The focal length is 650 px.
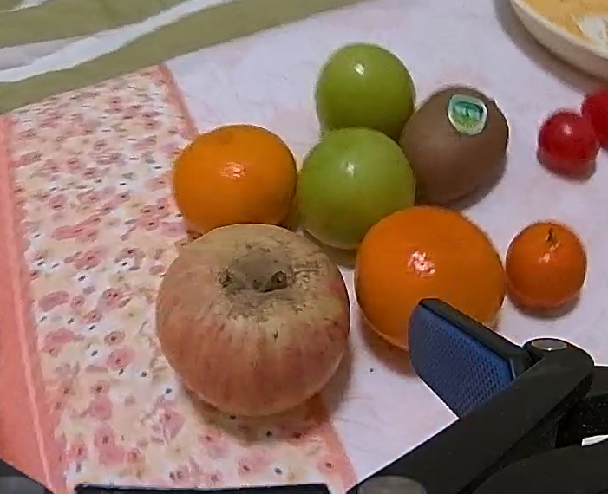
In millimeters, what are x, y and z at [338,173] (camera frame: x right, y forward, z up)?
(15, 268, 30)

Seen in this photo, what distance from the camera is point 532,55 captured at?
0.375 metres

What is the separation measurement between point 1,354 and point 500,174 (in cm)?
25.8

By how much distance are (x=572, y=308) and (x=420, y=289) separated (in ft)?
0.285

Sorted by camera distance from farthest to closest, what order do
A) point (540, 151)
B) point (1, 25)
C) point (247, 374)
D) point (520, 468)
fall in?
1. point (1, 25)
2. point (540, 151)
3. point (247, 374)
4. point (520, 468)

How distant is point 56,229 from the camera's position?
317mm

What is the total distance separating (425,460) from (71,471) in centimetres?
20.4

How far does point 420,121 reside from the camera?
299 mm

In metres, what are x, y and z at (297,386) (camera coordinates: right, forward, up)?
(-0.001, 0.218, -0.047)

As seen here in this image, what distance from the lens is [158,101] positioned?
37.3cm

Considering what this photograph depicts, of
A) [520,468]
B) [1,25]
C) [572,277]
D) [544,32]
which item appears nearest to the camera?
[520,468]

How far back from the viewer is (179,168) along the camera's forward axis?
0.286 meters

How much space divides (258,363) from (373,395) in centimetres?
6.7

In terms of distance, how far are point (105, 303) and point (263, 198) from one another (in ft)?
0.287

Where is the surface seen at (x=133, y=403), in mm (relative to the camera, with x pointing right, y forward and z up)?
(-69, 257, -66)

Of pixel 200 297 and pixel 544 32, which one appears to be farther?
pixel 544 32

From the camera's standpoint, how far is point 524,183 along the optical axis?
31.6 centimetres

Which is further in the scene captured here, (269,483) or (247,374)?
(269,483)

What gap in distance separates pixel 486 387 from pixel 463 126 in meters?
0.199

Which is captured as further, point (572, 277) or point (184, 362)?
point (572, 277)

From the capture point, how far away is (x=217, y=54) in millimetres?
402

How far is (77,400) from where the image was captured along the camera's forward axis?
257 millimetres

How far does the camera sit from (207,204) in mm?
279
